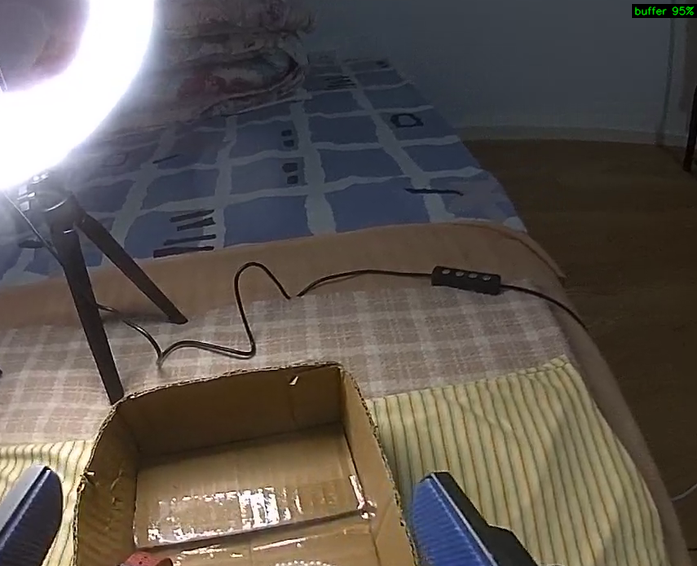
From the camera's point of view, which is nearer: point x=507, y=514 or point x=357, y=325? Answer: point x=507, y=514
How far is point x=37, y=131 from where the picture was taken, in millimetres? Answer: 297mm
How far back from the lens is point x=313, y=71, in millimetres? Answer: 1335mm
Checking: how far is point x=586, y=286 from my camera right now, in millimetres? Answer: 1048mm
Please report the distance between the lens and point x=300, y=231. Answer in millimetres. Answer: 618mm
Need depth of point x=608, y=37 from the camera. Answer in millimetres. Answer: 1478mm
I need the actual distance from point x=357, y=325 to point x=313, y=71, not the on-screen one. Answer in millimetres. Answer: 1092mm
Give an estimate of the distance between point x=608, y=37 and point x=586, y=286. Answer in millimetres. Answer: 1072mm
